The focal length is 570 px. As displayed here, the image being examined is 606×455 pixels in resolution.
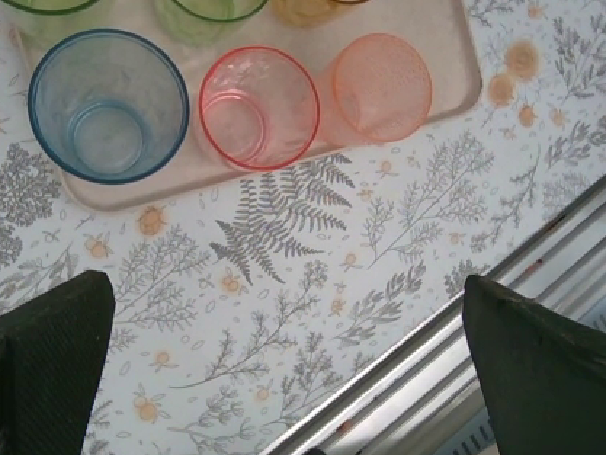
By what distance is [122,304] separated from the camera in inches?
17.15

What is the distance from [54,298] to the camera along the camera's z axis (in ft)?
0.386

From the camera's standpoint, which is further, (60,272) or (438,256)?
(438,256)

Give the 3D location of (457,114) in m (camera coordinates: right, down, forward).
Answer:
(0.143, -0.106, 0.534)

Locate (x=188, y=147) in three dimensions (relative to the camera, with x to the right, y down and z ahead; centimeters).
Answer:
(-9.1, -6.4, 44.8)

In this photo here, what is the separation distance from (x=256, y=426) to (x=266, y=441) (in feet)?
0.052

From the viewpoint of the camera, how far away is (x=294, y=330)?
48.4 cm

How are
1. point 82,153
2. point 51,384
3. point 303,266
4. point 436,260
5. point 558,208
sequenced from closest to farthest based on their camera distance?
point 51,384, point 82,153, point 303,266, point 436,260, point 558,208

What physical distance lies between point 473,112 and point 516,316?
1.512 ft

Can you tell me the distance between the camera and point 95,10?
0.302 metres

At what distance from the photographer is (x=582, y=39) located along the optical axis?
0.588 meters

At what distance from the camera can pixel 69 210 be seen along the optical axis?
42.2cm

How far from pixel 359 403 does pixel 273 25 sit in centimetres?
33.4

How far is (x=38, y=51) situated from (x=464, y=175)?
14.97 inches

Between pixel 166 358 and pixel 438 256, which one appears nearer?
pixel 166 358

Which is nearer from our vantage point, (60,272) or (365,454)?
(60,272)

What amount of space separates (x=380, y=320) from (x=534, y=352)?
0.408 meters

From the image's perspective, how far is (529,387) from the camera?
0.362 ft

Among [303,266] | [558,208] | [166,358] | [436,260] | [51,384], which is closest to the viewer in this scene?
[51,384]

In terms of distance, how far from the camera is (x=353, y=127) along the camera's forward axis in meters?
0.434

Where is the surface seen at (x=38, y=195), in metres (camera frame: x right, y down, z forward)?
(-0.197, -0.024, 0.414)

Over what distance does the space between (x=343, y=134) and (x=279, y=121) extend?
5.5 centimetres

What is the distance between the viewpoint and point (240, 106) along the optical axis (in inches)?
18.10
